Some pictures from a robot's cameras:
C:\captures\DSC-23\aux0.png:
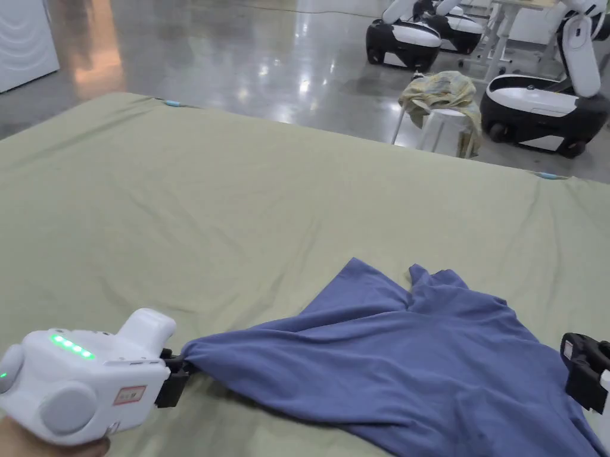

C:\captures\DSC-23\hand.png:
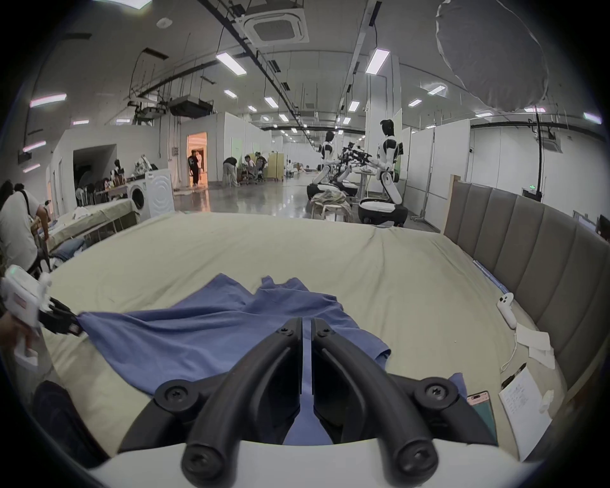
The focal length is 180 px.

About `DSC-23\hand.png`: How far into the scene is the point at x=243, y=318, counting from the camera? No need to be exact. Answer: 0.3 m.
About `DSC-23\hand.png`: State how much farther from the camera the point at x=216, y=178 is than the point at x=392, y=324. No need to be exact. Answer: 6.2 m.
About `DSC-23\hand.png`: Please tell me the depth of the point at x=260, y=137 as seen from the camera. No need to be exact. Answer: 7.0 m.
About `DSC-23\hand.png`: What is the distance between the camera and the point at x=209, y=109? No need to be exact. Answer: 5.3 m.
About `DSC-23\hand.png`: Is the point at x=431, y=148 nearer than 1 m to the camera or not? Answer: No.
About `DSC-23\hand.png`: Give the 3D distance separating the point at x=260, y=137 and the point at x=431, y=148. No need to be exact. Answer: 6.9 m.
